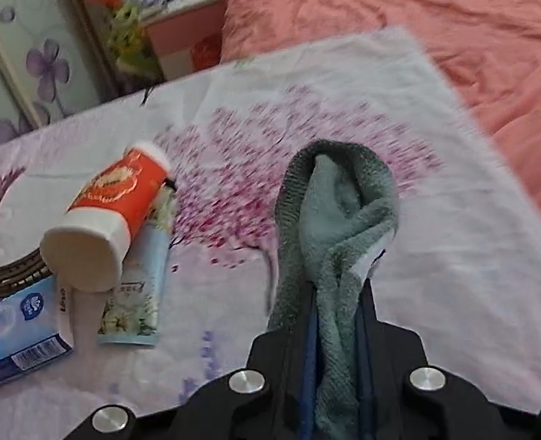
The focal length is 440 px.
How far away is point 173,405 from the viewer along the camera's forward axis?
0.187 meters

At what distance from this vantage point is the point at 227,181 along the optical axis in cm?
29.2

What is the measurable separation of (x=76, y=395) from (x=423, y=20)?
1.125m

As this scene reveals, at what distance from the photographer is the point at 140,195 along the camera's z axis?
9.03 inches

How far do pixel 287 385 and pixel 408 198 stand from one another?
0.176 m

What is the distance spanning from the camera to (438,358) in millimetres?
165

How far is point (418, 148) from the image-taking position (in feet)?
0.857

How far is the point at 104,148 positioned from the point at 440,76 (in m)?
0.297

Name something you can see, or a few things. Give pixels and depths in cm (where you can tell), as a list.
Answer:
- grey-green terry cloth (336, 249)
- tipped-over red-and-white paper cup (109, 220): 21.0 cm
- flattened floral wrapper (137, 292): 23.0 cm
- blue tissue pack (19, 339): 21.6 cm

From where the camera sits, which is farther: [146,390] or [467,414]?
[146,390]

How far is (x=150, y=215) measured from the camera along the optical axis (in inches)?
10.16

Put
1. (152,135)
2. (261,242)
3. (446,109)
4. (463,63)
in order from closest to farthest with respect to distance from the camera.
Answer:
1. (261,242)
2. (446,109)
3. (152,135)
4. (463,63)

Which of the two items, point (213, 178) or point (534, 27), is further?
point (534, 27)

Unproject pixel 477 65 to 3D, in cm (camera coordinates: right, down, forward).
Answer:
(41.0, -30.9, 78.2)

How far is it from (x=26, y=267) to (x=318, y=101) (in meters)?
0.250

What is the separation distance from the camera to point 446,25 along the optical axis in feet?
3.149

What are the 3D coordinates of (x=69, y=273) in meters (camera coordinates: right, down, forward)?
(-0.117, 0.032, 0.238)

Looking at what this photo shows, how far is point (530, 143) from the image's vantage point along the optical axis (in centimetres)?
57.4
